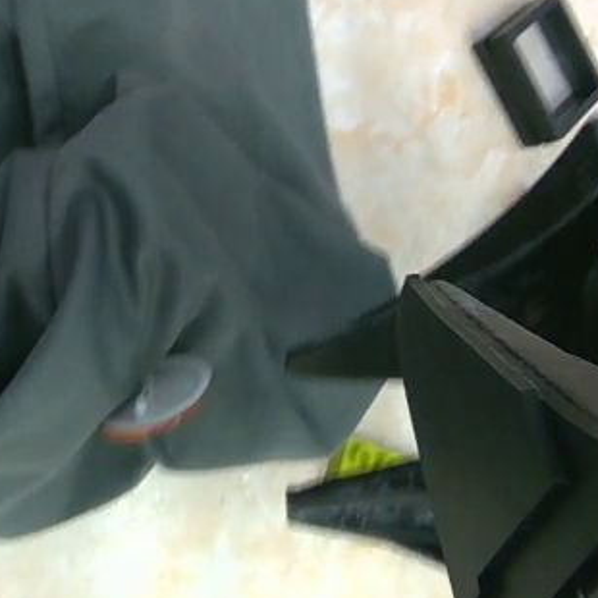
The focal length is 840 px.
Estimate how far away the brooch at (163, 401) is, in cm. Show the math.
True size ≈ 3.7 cm
Endpoints: (123, 442), (204, 362)
Apparent size = √((204 - 123)² + (442 - 362)²) = 114 px
Depth = focal length × true size / apparent size = 840 × 3.7 / 114 = 27.3 cm
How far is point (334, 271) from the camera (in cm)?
33.7
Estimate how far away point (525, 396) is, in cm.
10.1
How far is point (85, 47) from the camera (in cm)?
31.5
